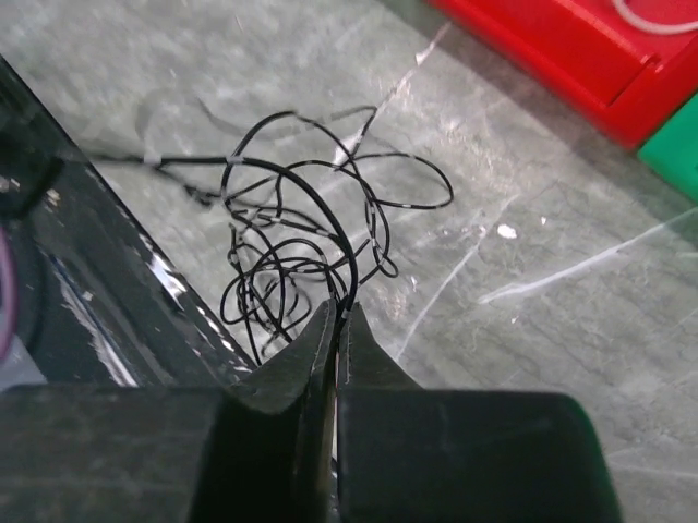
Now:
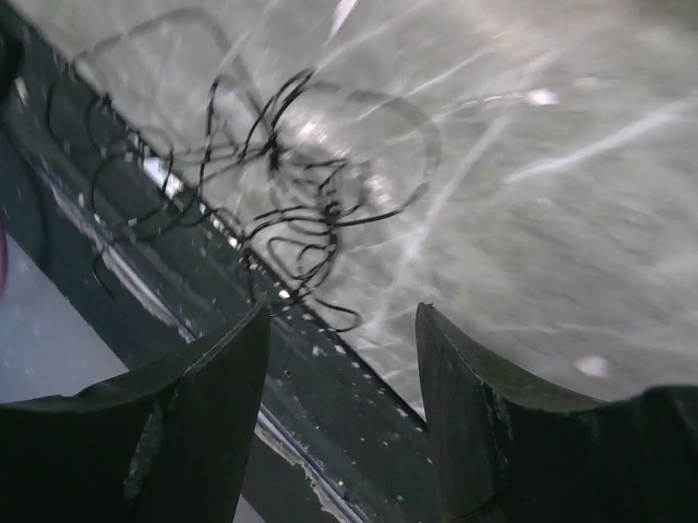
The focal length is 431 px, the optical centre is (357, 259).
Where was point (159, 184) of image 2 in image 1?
[163, 286]
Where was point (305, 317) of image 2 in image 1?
hidden
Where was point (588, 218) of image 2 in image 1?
[551, 338]
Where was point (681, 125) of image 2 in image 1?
[622, 262]
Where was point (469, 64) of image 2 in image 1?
[445, 202]
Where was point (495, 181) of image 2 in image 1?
[470, 301]
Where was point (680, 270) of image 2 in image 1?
[636, 390]
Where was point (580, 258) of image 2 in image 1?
[547, 375]
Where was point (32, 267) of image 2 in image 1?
[23, 358]
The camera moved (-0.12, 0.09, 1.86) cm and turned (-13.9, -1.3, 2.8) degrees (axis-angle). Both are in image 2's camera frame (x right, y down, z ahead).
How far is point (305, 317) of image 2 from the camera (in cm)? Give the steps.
In image 1: hidden, so can't triangulate
Estimated depth ≈ 21.3 cm
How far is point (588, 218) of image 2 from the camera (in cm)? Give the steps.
In image 1: (551, 338)
Lens distortion: small
Corrected for the turn = (551, 338) rotated by (13.9, 1.3, -2.8) degrees = (562, 223)
Shift in x = 562 - 588 = -26 px
Pixels from centre = 562 - 357 = 205 px
Depth = (focal length × move right - pixels from centre × move ahead) / shift = (431 × (-0.12) - 205 × 1.86) / (-26) = (-51.72 - 381.3) / (-26) = -433.02 / (-26) = 16.7 cm
